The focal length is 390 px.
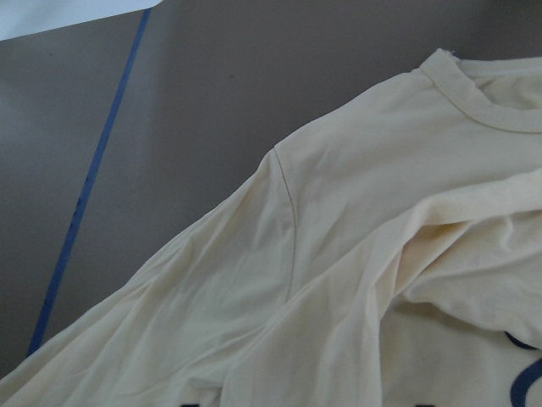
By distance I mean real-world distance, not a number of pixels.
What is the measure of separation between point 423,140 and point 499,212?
2.59 inches

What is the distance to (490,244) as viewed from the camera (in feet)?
0.703

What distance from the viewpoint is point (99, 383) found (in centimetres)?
25.2

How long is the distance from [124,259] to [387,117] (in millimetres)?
219

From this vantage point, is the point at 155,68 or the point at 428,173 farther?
the point at 155,68

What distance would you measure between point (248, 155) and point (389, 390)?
18.6 centimetres

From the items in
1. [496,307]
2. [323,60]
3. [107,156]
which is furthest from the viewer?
[107,156]

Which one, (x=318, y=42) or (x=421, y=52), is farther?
(x=318, y=42)

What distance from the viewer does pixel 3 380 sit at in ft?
0.912

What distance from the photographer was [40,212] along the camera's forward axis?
35.0 cm

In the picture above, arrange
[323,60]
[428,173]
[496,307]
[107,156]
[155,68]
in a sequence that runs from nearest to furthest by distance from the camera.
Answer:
1. [496,307]
2. [428,173]
3. [323,60]
4. [107,156]
5. [155,68]

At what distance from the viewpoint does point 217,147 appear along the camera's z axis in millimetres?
318

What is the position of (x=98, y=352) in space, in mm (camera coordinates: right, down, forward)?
(-116, 100, 262)

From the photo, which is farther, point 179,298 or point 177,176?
point 177,176

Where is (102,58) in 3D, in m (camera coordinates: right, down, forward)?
(-0.182, -0.155, 0.421)

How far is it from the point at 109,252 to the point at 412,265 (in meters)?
0.224

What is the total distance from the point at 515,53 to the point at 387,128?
106mm

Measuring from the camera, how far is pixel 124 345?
0.844ft

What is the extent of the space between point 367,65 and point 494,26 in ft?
0.307

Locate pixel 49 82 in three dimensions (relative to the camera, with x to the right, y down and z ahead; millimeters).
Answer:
(-247, -133, 434)

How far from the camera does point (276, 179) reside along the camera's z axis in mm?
266

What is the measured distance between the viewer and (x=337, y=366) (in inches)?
8.57

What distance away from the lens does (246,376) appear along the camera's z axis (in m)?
0.228
